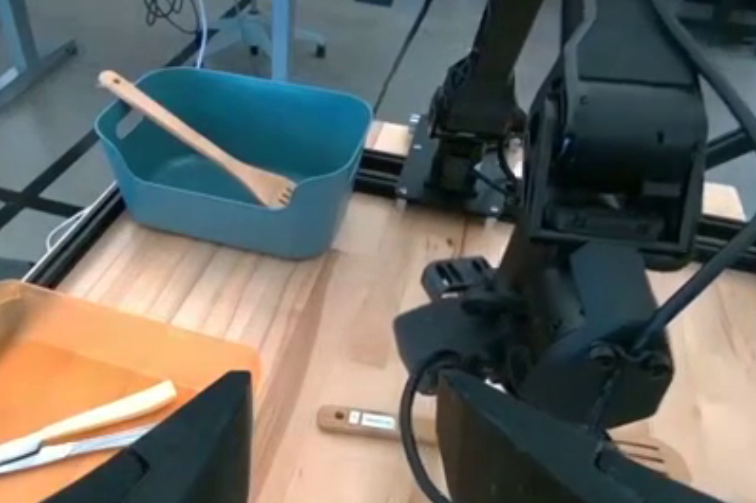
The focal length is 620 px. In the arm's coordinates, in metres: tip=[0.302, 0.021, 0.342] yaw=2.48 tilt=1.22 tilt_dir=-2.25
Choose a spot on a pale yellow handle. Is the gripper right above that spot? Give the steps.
Pale yellow handle: at (141, 403)
Going straight down, the gripper lands: below the picture
Gap right in the picture ≈ -0.119 m
Gap up in the picture ≈ 0.261 m
Picture right, in the arm's axes = (cos(yaw), sin(yaw)) = (cos(2.48), sin(2.48)) = (-0.789, 0.614)
Picture up, in the arm's axes = (-sin(yaw), cos(yaw)) = (-0.614, -0.789)
Move = gap right × picture right + gap up × picture up = -0.119 × (-0.789, 0.614) + 0.261 × (-0.614, -0.789) = (-0.066, -0.279) m
New position = tip + move = (0.302, 0.021) + (-0.066, -0.279) = (0.236, -0.258) m
Length of the move = √((-0.066)² + (-0.279)²) = 0.287 m
Lined up (within 0.02 m)? 0.287 ≥ 0.02, so no
